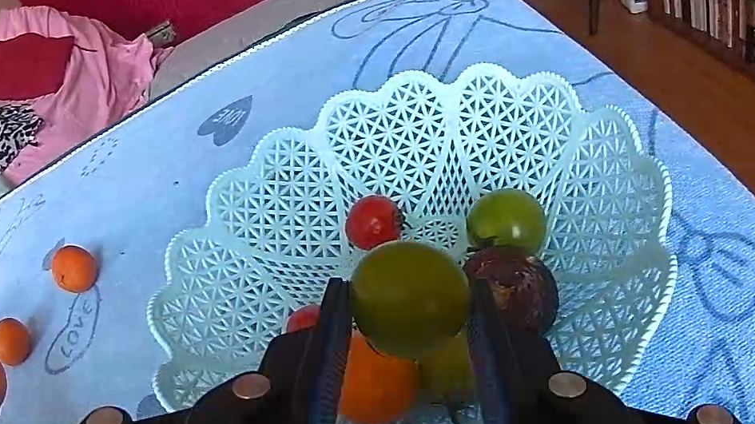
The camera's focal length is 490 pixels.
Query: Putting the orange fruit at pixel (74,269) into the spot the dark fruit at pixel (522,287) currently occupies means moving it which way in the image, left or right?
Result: right
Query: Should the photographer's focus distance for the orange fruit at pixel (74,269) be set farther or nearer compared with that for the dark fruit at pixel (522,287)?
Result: farther
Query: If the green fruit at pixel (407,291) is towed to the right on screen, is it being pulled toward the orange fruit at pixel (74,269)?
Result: no
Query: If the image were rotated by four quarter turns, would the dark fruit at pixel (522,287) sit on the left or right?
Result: right
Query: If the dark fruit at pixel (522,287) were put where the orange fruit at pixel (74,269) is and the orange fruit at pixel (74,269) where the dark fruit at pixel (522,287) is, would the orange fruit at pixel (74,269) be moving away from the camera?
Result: no
